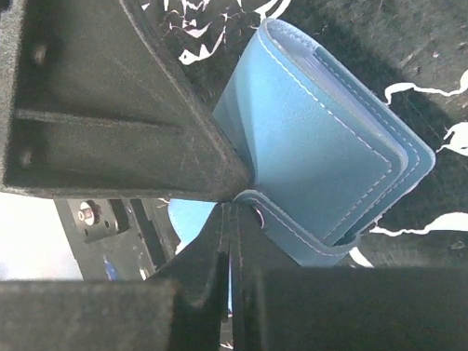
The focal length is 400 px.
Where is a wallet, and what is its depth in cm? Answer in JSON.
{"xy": [334, 156], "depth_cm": 12.0}
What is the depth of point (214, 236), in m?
0.105
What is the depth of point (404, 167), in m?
0.112
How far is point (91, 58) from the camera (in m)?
0.114
